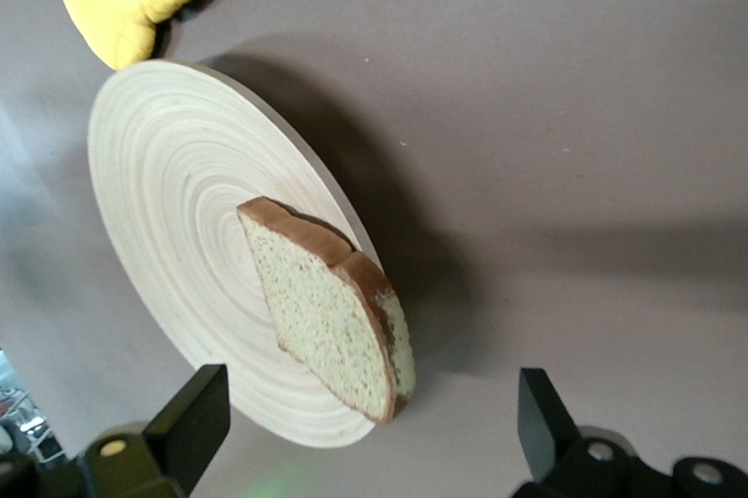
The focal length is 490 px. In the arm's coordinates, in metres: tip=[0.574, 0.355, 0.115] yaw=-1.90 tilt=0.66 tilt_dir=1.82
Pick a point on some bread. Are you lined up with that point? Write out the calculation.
Bread: at (333, 311)
Spot straight below the gripper: (508, 233)
Error right in the image ≈ -0.068 m
Error up in the image ≈ -0.038 m
Image right, in the arm's axes = (cos(yaw), sin(yaw)) = (cos(-1.90), sin(-1.90)) = (-0.323, -0.946)
Image up, in the arm's axes = (-sin(yaw), cos(yaw)) = (0.946, -0.323)
Move = error right × image right + error up × image up = -0.068 × (-0.323, -0.946) + (-0.038) × (0.946, -0.323) = (-0.014, 0.077) m
Target = tip + move = (0.574, 0.355) + (-0.014, 0.077) = (0.560, 0.432) m
Distance to move = √((-0.014)² + 0.077²) = 0.078 m
Lined up (within 0.02 m)? 0.078 ≥ 0.02, so no
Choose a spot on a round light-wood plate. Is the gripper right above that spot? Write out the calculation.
Round light-wood plate: at (178, 184)
Spot straight below the gripper: (508, 233)
Error right in the image ≈ -0.251 m
Error up in the image ≈ -0.026 m, after correcting for the viewing angle (in raw pixels, the point is above the landing spot)
Image right, in the arm's axes = (cos(yaw), sin(yaw)) = (cos(-1.90), sin(-1.90)) = (-0.323, -0.946)
Image up, in the arm's axes = (-sin(yaw), cos(yaw)) = (0.946, -0.323)
Move = error right × image right + error up × image up = -0.251 × (-0.323, -0.946) + (-0.026) × (0.946, -0.323) = (0.056, 0.246) m
Target = tip + move = (0.574, 0.355) + (0.056, 0.246) = (0.630, 0.601) m
Distance to move = √(0.056² + 0.246²) = 0.252 m
Lined up (within 0.02 m)? 0.252 ≥ 0.02, so no
